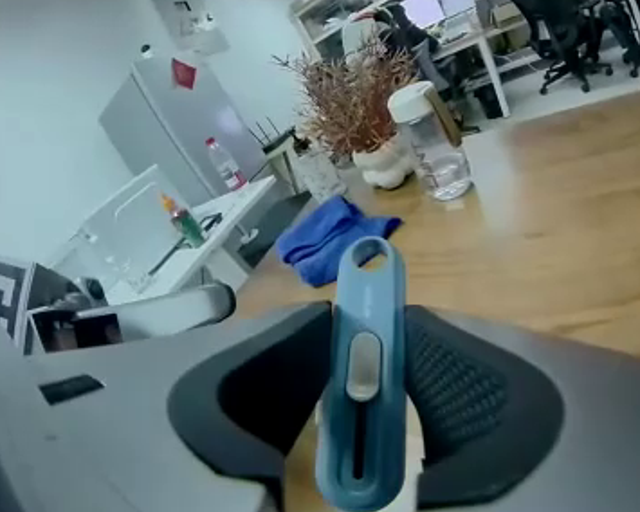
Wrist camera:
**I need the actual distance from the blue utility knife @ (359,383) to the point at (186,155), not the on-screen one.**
1.45 m

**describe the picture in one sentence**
A gripper holds a blue utility knife over a wooden table with a blue cloth, a clear jar and a white vase of dried reddish-brown plants, in an office-like room.

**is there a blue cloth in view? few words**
Yes, on the table.

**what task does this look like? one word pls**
Grasping

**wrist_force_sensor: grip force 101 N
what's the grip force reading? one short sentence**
The grip force is 101 N.

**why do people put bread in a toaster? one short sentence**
To make it warm, brown and crisp.

